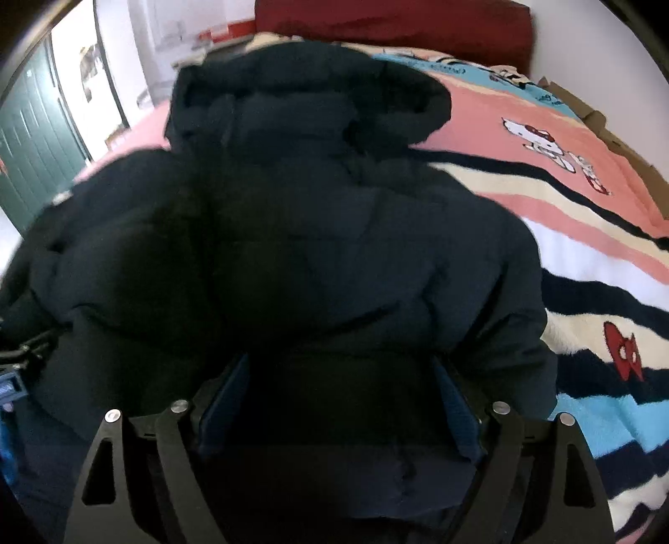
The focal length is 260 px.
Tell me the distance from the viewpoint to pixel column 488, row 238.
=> 5.1 inches
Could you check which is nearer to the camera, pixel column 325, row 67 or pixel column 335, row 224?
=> Pixel column 335, row 224
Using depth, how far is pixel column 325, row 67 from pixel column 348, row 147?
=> 6.0 inches
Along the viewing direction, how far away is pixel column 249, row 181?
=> 6.4 inches
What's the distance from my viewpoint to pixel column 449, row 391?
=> 3.4 inches
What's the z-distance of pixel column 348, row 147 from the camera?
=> 8.2 inches
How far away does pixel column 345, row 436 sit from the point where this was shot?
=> 3.5 inches
